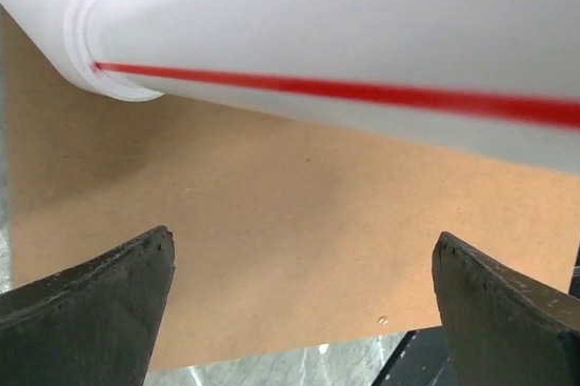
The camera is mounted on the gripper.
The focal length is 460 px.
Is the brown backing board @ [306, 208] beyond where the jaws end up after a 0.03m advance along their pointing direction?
yes
